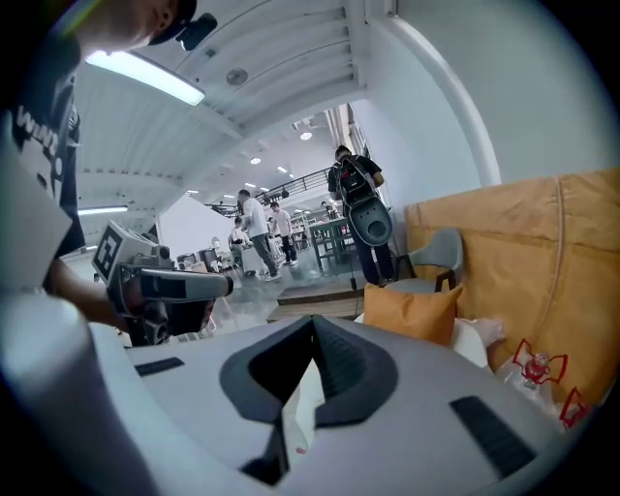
Which is further off, the spot at pixel (260, 232) or the spot at pixel (175, 252)? Reply in plain English.

Of the spot at pixel (260, 232) and the spot at pixel (175, 252), the one sitting further away is the spot at pixel (175, 252).

How far would I have to move to get from the spot at pixel (308, 307) to the spot at pixel (370, 120) in a straight line, in meters? Reply in plain English.

The estimated distance from the spot at pixel (370, 120) to the spot at pixel (308, 307) is 2.96 m.

Calculate the distance from the spot at pixel (260, 232) to the spot at pixel (409, 248). [meters] Reply in plain English.

Going straight from the spot at pixel (260, 232) to the spot at pixel (409, 248) covers 2.45 m.

